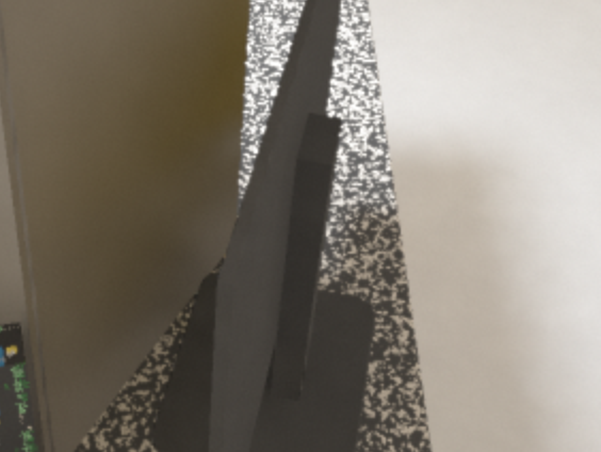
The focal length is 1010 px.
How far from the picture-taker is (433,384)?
5.879 ft

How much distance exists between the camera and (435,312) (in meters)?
1.91

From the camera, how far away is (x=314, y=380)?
3.005 ft

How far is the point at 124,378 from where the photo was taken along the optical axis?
2.940ft

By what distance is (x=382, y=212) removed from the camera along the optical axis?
1098 mm

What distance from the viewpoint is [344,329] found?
0.96 meters

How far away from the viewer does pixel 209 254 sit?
0.99 metres

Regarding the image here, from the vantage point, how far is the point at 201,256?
96.8 centimetres

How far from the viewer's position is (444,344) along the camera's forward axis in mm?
1859
